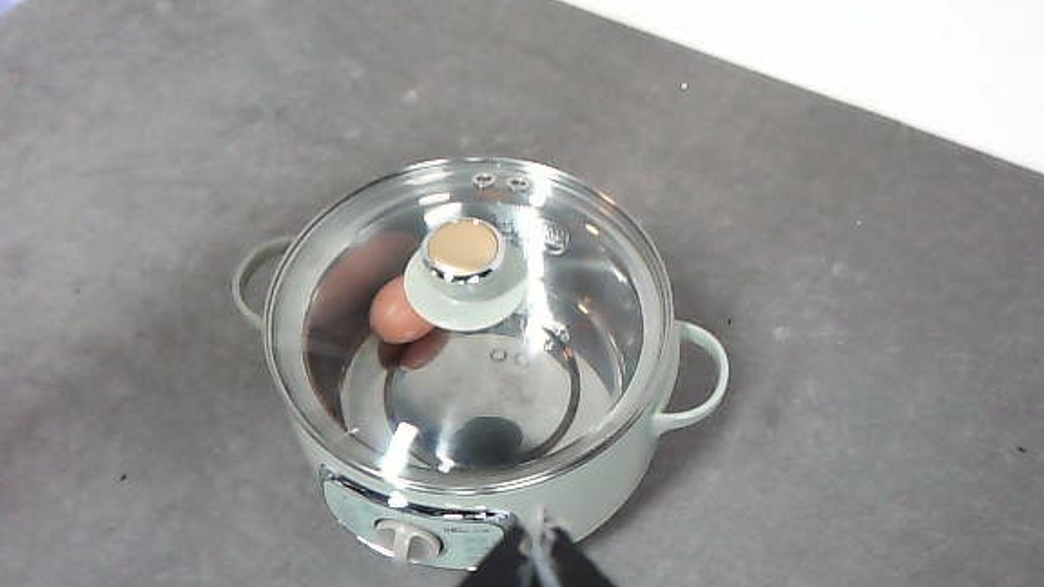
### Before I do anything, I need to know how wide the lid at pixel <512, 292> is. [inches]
9.2 inches

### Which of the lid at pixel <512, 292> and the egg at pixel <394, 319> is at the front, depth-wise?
the lid

